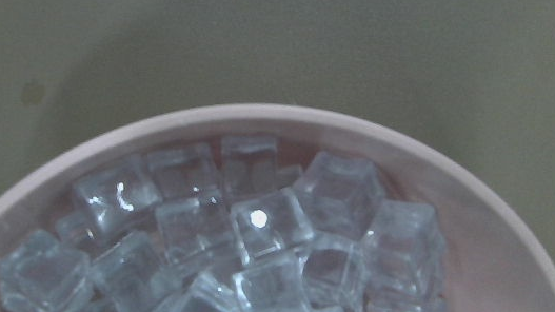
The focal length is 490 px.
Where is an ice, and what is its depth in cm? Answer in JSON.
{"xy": [270, 221], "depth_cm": 16.7}
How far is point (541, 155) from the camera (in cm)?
23.5
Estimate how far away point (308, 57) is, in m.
0.223
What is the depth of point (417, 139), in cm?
23.1
